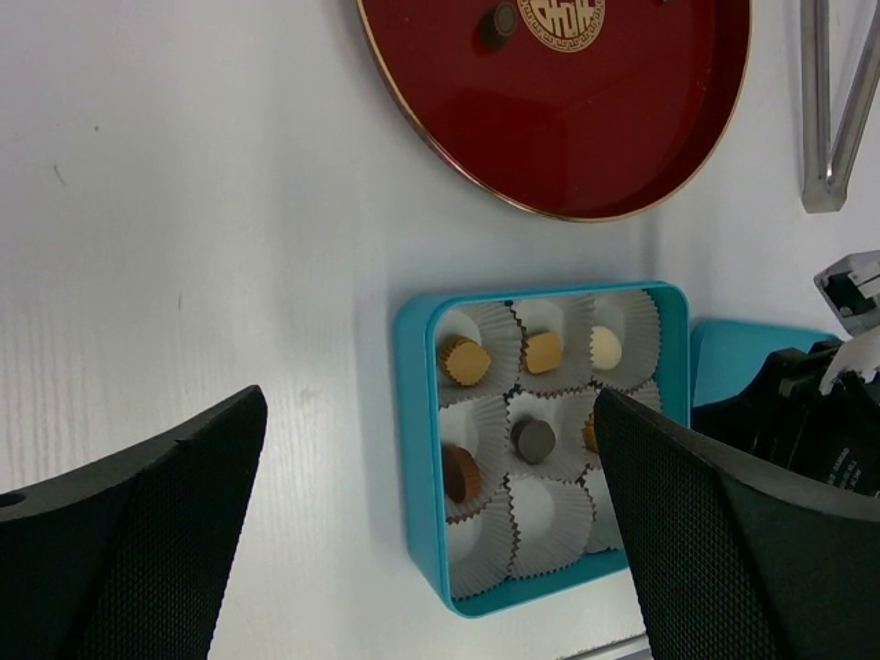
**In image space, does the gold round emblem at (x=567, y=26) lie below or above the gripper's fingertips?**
Above.

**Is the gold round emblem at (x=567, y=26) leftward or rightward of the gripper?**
Right.

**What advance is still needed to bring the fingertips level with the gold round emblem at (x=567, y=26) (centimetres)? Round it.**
30 centimetres.

